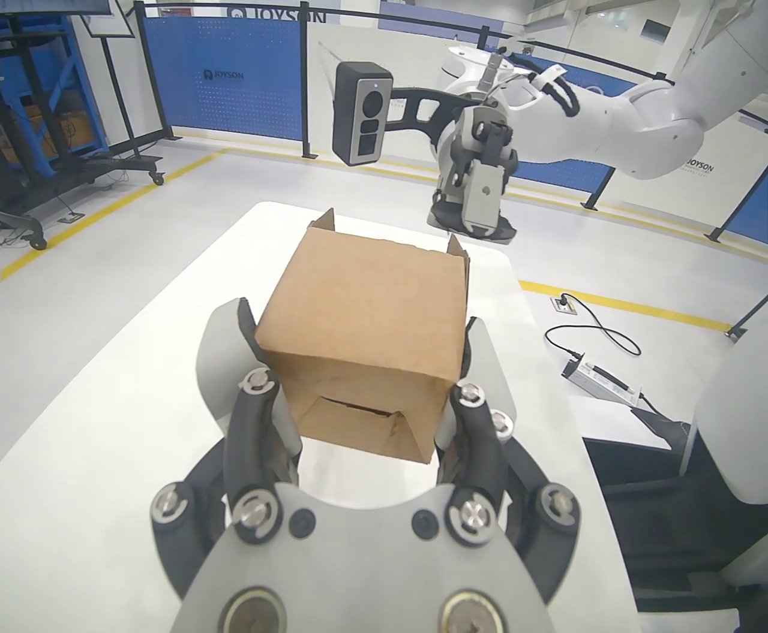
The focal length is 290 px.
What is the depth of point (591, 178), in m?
2.70
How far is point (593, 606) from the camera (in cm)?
21.9
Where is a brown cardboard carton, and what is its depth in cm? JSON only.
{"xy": [371, 306], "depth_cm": 11.5}
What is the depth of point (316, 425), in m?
0.13
